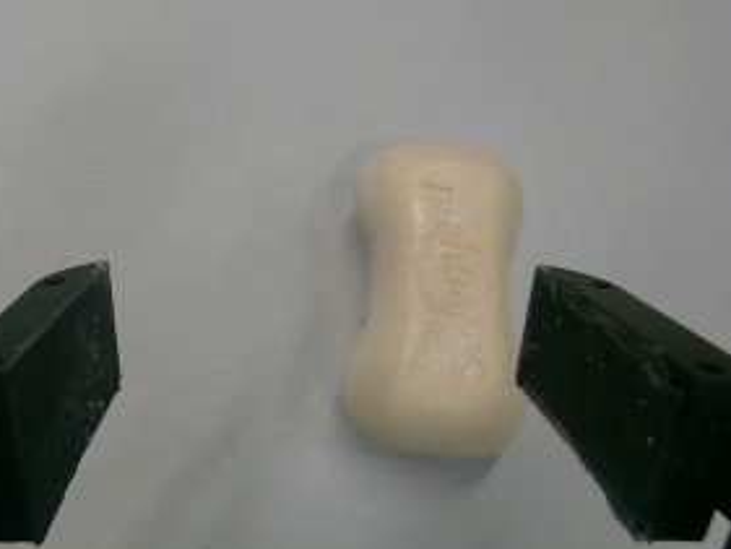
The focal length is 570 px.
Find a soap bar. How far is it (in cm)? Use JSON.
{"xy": [435, 399], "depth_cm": 14.7}
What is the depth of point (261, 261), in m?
0.188
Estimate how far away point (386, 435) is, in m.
0.152
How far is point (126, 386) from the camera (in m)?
0.176
